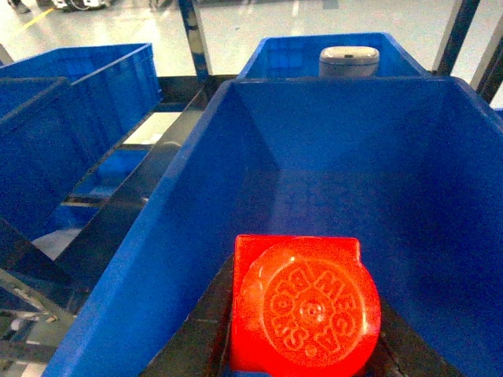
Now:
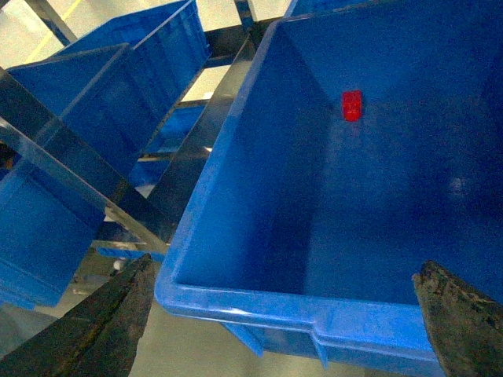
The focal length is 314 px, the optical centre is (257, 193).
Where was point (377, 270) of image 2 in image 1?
hidden
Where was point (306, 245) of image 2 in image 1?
hidden
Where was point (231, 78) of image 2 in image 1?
[180, 126]
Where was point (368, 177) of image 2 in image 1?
hidden
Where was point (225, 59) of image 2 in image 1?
[176, 106]
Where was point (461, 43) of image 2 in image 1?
[401, 127]
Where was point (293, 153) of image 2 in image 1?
[236, 216]
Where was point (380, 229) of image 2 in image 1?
hidden
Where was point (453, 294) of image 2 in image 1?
on the gripper
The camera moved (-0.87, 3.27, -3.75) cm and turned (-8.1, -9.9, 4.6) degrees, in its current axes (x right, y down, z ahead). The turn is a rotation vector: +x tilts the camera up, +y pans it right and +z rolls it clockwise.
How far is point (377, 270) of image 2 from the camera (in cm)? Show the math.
In image 1: hidden, so can't triangulate
Estimated depth ≈ 37.4 cm
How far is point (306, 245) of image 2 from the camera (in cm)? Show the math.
In image 1: hidden, so can't triangulate
Estimated depth ≈ 42.1 cm
